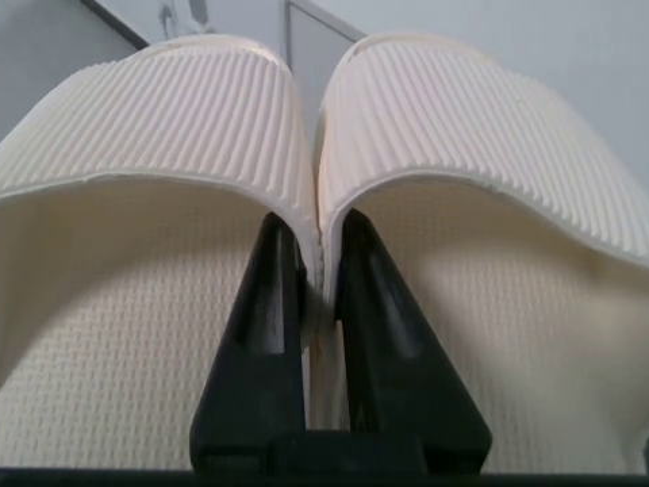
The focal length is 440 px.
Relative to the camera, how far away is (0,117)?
4.589 feet

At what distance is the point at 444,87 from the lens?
0.169 meters

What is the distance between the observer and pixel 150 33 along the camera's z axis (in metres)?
1.419

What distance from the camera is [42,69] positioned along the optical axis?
1482 mm

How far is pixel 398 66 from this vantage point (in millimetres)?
177

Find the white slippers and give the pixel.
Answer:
(192,149)

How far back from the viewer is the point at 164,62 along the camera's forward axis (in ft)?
0.562

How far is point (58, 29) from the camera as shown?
156.3 centimetres
